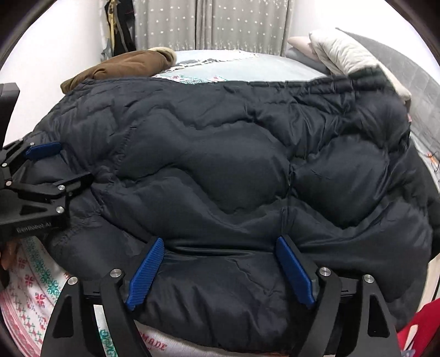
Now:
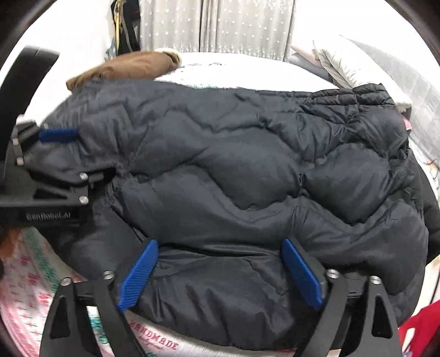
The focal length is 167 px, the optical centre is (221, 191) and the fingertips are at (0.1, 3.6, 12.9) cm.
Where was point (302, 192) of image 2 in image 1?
[291, 192]
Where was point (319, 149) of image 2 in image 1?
[311, 143]
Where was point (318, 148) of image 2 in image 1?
[310, 142]
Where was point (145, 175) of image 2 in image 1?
[131, 179]
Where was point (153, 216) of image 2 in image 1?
[140, 220]
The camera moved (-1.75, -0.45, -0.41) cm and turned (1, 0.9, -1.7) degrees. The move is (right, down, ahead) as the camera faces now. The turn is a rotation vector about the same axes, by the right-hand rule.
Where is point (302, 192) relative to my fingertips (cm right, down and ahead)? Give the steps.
In image 1: (291, 192)
Lens distortion: too large to triangulate
Estimated depth ≈ 12.8 cm
Right of the camera ≈ 6.8 cm
Down from the camera ≈ 0.0 cm
From the fingertips = (right, down, depth) − fingertips = (6.8, 0.0, 12.8) − (0.1, 3.6, 12.9) = (6.7, -3.6, -0.1) cm
Would the fingertips close on that exact spot? no
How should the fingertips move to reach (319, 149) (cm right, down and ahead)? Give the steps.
In image 1: (311, 143)
Lens distortion: too large to triangulate
Estimated depth ≈ 13.4 cm
Right of the camera ≈ 9.2 cm
Down from the camera ≈ -4.0 cm
From the fingertips = (right, down, depth) − fingertips = (9.2, -4.0, 13.4) − (0.1, 3.6, 12.9) = (9.1, -7.6, 0.5) cm
Would the fingertips close on that exact spot? no
